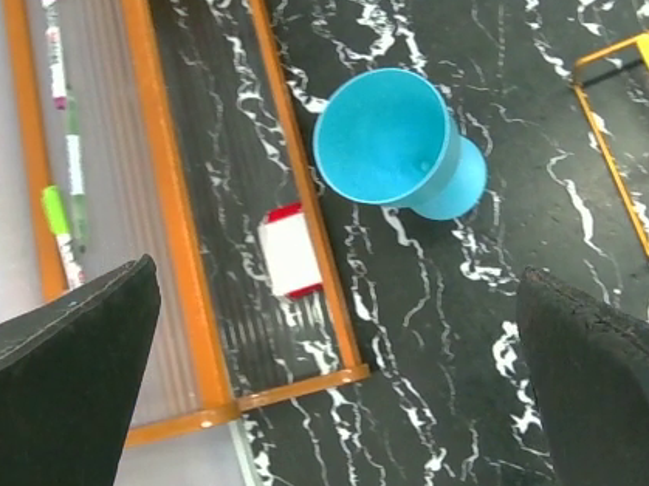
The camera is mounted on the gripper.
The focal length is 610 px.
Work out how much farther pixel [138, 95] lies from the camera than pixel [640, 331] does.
35.8 centimeters
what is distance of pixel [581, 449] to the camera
10.9 centimeters
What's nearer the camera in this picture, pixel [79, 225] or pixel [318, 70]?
pixel [79, 225]
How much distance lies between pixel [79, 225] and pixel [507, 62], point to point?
36.5 centimeters
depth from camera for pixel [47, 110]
49.4 centimeters
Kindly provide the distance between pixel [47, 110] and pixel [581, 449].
49.4 centimeters
